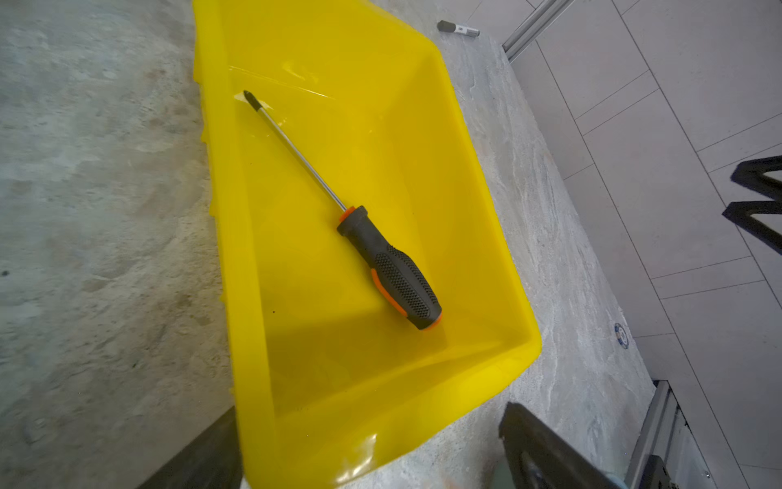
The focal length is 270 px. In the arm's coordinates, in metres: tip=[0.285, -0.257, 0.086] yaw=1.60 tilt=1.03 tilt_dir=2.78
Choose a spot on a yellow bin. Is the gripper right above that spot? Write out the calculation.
Yellow bin: at (348, 384)
Where the gripper would land: (304, 405)
Error right in the image ≈ 0.026 m
Error up in the image ≈ 0.010 m
Image right, in the arm's axes = (cos(yaw), sin(yaw)) = (cos(1.60), sin(1.60)) = (-0.029, 1.000)
Image up, in the arm's axes = (-sin(yaw), cos(yaw)) = (-1.000, -0.029)
Move = error right * image right + error up * image up = 0.026 * (-0.029, 1.000) + 0.010 * (-1.000, -0.029) = (-0.011, 0.026) m
Target = tip + move = (0.285, -0.257) + (-0.011, 0.026) = (0.274, -0.231) m
Length of the move = sqrt((-0.011)^2 + 0.026^2) = 0.028 m
Lined up (within 0.02 m)? 0.028 >= 0.02, so no
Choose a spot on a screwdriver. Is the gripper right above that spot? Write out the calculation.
Screwdriver: at (397, 277)
Where the gripper would land: (304, 405)
Error right in the image ≈ 0.048 m
Error up in the image ≈ 0.073 m
Image right, in the arm's axes = (cos(yaw), sin(yaw)) = (cos(1.60), sin(1.60)) = (-0.029, 1.000)
Image up, in the arm's axes = (-sin(yaw), cos(yaw)) = (-1.000, -0.029)
Move = error right * image right + error up * image up = 0.048 * (-0.029, 1.000) + 0.073 * (-1.000, -0.029) = (-0.074, 0.046) m
Target = tip + move = (0.285, -0.257) + (-0.074, 0.046) = (0.211, -0.211) m
Length of the move = sqrt((-0.074)^2 + 0.046^2) = 0.087 m
Lined up (within 0.02 m)? 0.087 >= 0.02, so no
